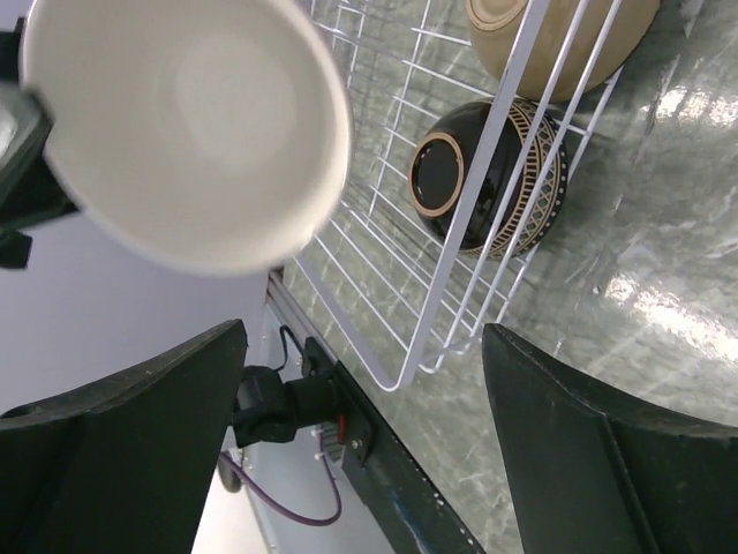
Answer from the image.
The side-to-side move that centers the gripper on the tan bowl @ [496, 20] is 3 inches to the right.
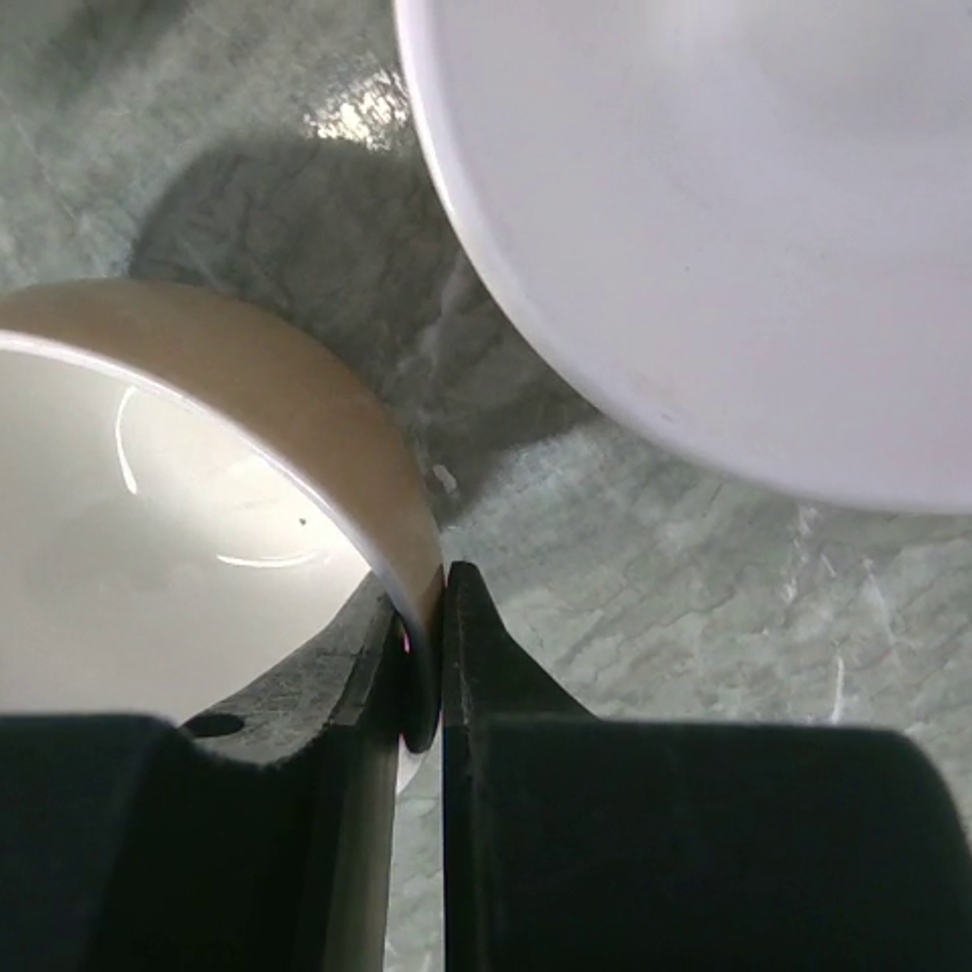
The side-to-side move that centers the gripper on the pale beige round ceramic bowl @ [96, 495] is 3 inches to the left.
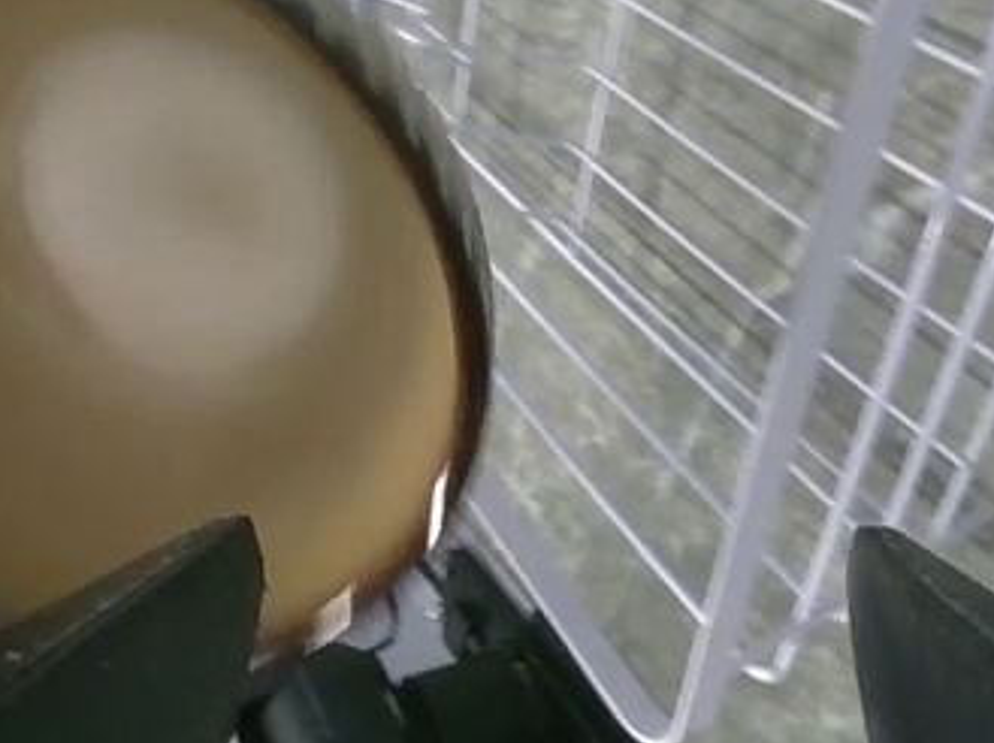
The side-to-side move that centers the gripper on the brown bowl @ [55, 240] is 3 inches to the left.
